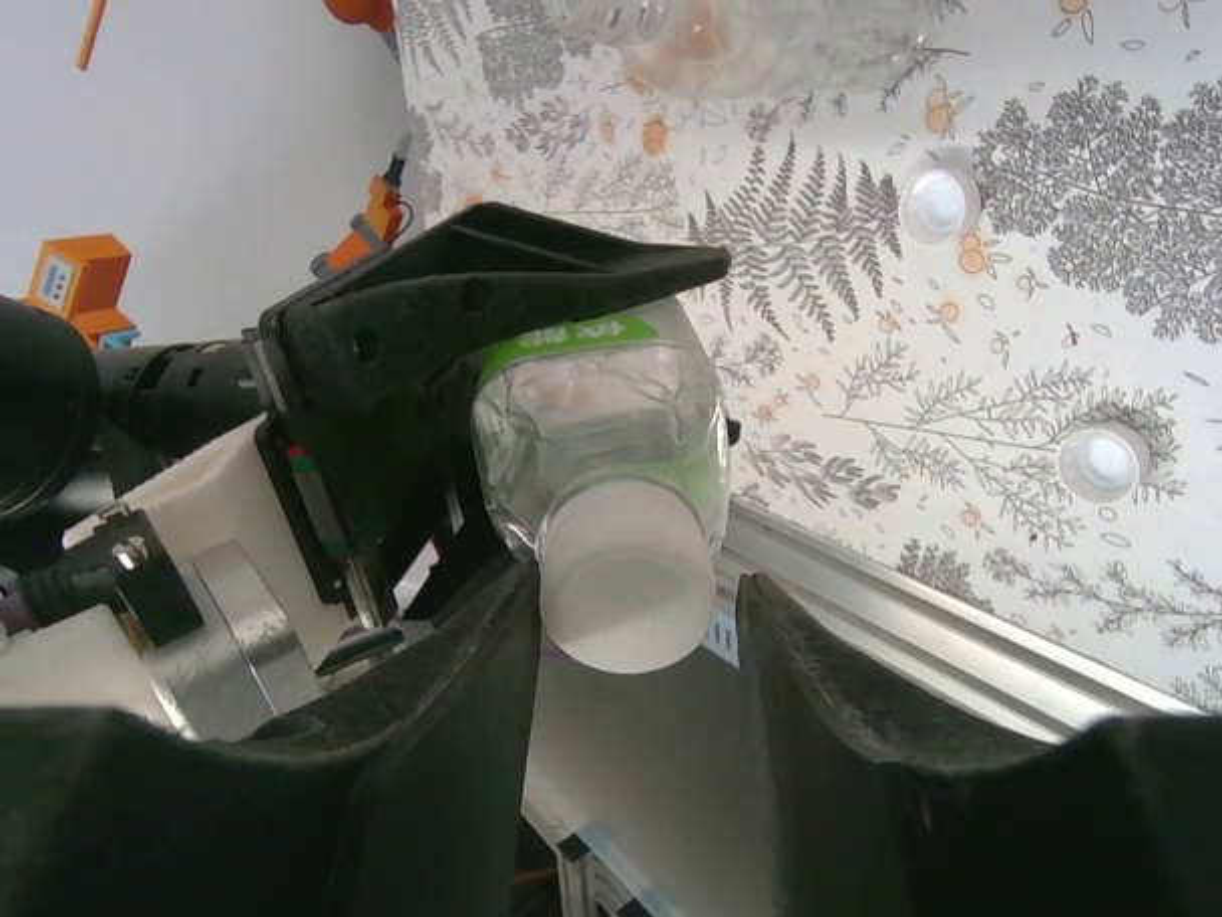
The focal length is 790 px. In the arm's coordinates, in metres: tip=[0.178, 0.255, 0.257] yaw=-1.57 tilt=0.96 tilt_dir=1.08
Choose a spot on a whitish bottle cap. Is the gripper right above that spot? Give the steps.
Whitish bottle cap: at (628, 568)
Spot straight below the gripper: (637, 581)
Offset right in the picture ≈ 0.008 m
Offset up in the picture ≈ 0.010 m
Picture right, in the arm's axes = (cos(yaw), sin(yaw)) = (cos(-1.57), sin(-1.57)) = (0.001, -1.000)
Picture up, in the arm's axes = (-sin(yaw), cos(yaw)) = (1.000, 0.001)
Move = offset right × picture right + offset up × picture up = 0.008 × (0.001, -1.000) + 0.010 × (1.000, 0.001) = (0.010, -0.008) m
New position = tip + move = (0.178, 0.255) + (0.010, -0.008) = (0.188, 0.247) m
Length of the move = √(0.010² + (-0.008)²) = 0.013 m
Lined up (within 0.02 m)? 0.013 < 0.02, so yes
